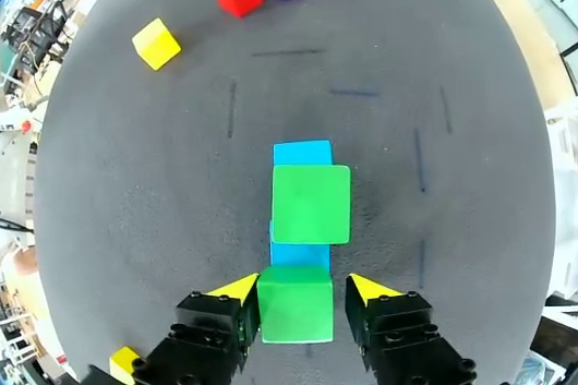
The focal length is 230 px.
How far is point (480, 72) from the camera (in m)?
0.155
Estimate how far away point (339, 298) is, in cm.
14.2
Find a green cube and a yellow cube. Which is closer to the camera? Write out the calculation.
Green cube: at (311, 201), depth ≈ 8.6 cm
Yellow cube: at (156, 44), depth ≈ 12.2 cm
Depths: 8.6 < 12.2
Closer: green cube
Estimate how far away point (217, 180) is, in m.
0.144
